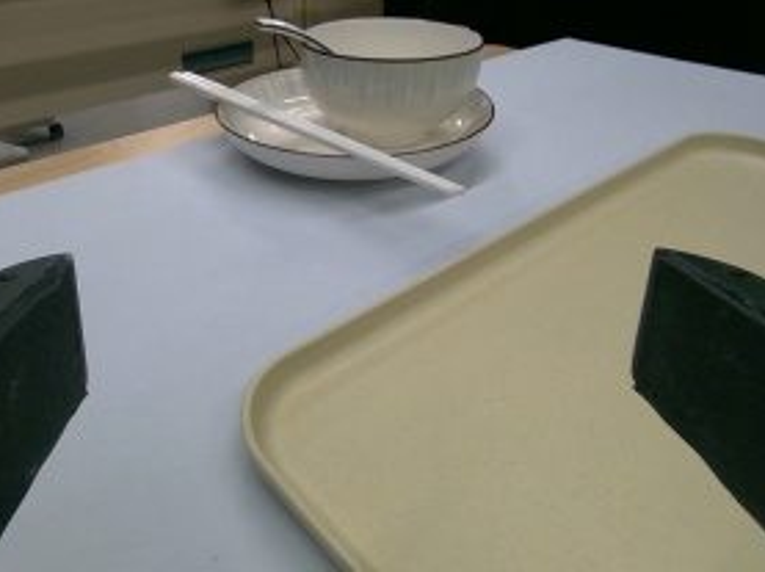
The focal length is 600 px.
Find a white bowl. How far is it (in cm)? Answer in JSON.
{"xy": [396, 81], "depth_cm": 33.2}
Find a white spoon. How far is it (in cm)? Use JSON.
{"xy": [269, 26], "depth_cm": 34.6}
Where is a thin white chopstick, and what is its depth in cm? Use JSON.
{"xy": [313, 136], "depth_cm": 32.7}
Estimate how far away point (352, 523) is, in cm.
16.8
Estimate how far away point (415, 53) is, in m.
0.406
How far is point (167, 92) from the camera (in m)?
1.501
